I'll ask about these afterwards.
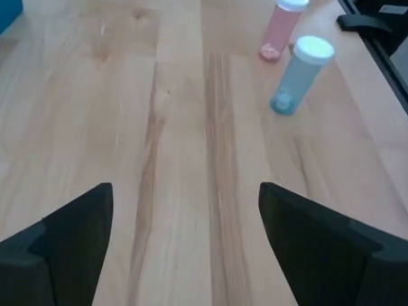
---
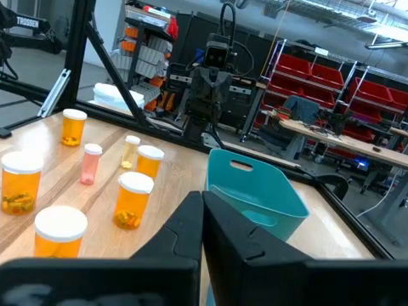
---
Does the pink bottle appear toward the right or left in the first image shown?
right
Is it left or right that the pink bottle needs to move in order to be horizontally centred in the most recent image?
right
